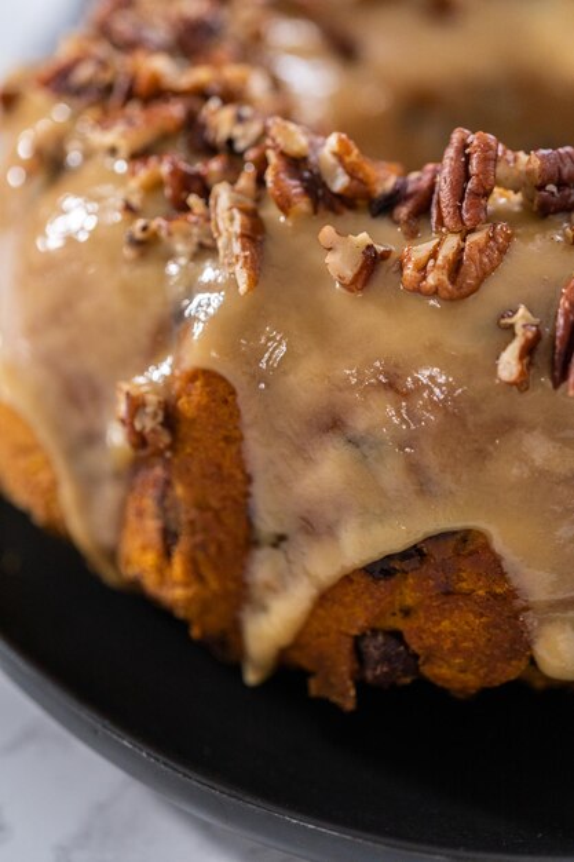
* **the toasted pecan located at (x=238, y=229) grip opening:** 0.8 centimetres
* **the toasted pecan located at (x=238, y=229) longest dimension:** 1.8 centimetres
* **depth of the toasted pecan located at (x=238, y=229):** 29.5 centimetres
